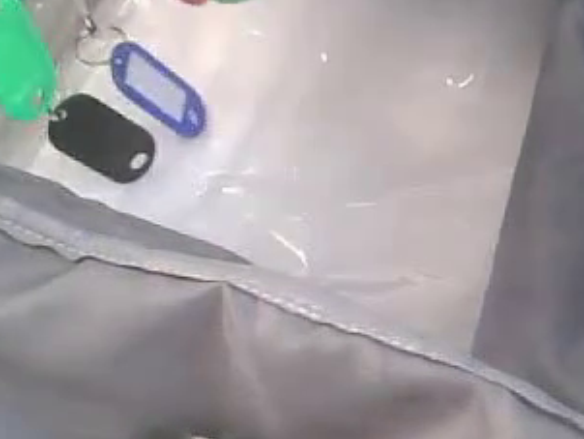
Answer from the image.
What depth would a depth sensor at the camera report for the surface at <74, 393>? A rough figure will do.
26 centimeters, roughly.
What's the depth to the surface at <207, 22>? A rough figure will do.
The depth is 38 centimeters.
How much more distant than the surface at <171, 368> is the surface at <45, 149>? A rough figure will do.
Estimated 11 centimeters.
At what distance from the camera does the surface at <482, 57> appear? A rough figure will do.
Maybe 35 centimeters.
